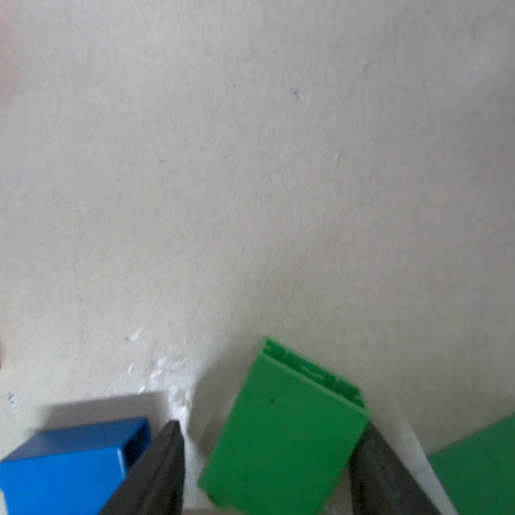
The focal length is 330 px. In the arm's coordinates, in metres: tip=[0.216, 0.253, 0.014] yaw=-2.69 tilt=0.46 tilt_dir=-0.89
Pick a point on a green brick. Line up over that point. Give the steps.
Green brick: pixel (285, 464)
Spot straight below the gripper: (269, 446)
Offset right in the image ≈ 0.006 m
Offset up in the image ≈ 0.001 m
Image right, in the arm's axes = (cos(yaw), sin(yaw)) = (cos(-2.69), sin(-2.69)) = (-0.900, -0.436)
Image up, in the arm's axes = (-sin(yaw), cos(yaw)) = (0.436, -0.900)
Move = offset right × image right + offset up × image up = 0.006 × (-0.900, -0.436) + 0.001 × (0.436, -0.900) = (-0.005, -0.004) m
Goal = tip + move = (0.216, 0.253) + (-0.005, -0.004) = (0.211, 0.249) m
Length of the move = √((-0.005)² + (-0.004)²) = 0.006 m
Lined up before the move (within 0.02 m)? 0.006 < 0.02, so yes
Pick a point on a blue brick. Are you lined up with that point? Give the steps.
Blue brick: pixel (66, 475)
Spot straight below the gripper: (269, 446)
Offset right in the image ≈ -0.055 m
Offset up in the image ≈ -0.006 m
Image right, in the arm's axes = (cos(yaw), sin(yaw)) = (cos(-2.69), sin(-2.69)) = (-0.900, -0.436)
Image up, in the arm's axes = (-sin(yaw), cos(yaw)) = (0.436, -0.900)
Move = offset right × image right + offset up × image up = -0.055 × (-0.900, -0.436) + (-0.006) × (0.436, -0.900) = (0.047, 0.029) m
Goal = tip + move = (0.216, 0.253) + (0.047, 0.029) = (0.263, 0.282) m
Length of the move = √(0.047² + 0.029²) = 0.055 m
Lined up (within 0.02 m)? 0.055 ≥ 0.02, so no
